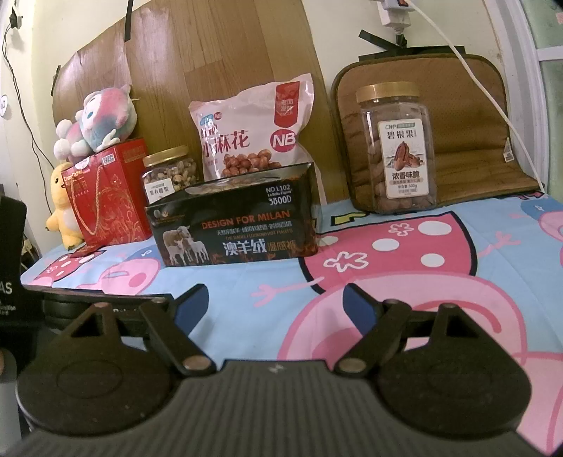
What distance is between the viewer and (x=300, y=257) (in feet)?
0.872

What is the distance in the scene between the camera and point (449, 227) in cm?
24.0

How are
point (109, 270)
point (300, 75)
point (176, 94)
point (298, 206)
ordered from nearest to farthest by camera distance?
point (298, 206) < point (109, 270) < point (300, 75) < point (176, 94)

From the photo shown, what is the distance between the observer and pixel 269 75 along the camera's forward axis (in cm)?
42.0

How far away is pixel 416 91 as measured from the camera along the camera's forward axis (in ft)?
0.867

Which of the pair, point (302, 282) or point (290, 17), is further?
point (290, 17)

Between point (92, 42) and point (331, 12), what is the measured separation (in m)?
0.594

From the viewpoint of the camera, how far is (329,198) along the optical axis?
452mm

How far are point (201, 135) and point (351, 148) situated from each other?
267 millimetres

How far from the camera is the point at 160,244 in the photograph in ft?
0.996

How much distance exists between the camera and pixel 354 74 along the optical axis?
38.3 centimetres

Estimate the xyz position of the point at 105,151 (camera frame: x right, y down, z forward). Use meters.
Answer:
(-0.311, -0.136, 0.398)

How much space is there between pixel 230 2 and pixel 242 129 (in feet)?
0.915

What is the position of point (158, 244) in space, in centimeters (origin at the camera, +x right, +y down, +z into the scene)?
(-14.4, 2.4, 30.5)

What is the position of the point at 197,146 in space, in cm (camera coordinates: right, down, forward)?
(-15.2, -15.8, 49.1)

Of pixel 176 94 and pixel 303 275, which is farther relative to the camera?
pixel 176 94

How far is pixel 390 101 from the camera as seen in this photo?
0.273m

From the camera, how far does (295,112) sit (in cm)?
40.6

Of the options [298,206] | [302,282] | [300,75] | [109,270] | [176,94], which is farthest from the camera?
[176,94]

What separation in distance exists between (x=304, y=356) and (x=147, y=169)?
0.404m

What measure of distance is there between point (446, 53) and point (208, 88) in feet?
1.510

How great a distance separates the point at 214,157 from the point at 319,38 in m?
0.289
